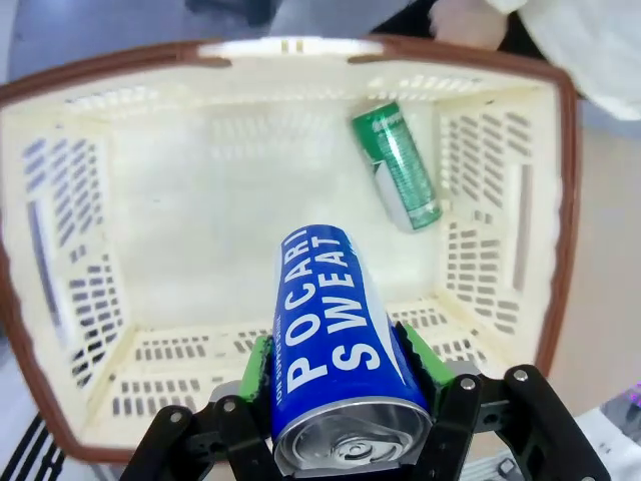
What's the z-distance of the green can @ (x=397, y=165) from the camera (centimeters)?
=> 33.8
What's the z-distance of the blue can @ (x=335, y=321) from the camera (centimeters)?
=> 12.1
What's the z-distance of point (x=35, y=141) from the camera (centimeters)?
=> 19.3
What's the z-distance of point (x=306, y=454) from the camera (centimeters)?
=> 9.5
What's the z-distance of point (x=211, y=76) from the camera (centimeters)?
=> 19.9
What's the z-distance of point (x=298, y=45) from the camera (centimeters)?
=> 16.5
